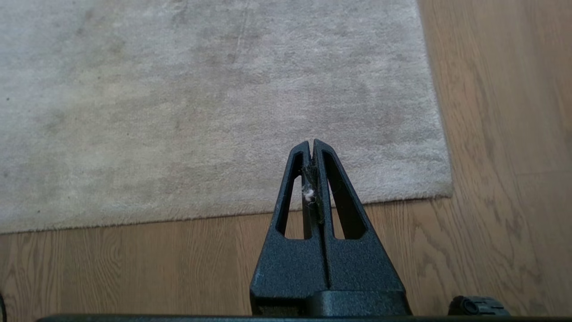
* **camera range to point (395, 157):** 0.647 m
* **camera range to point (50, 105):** 0.709 m
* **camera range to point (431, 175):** 0.628 m
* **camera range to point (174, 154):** 0.675 m
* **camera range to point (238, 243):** 0.634 m
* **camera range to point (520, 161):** 0.645 m
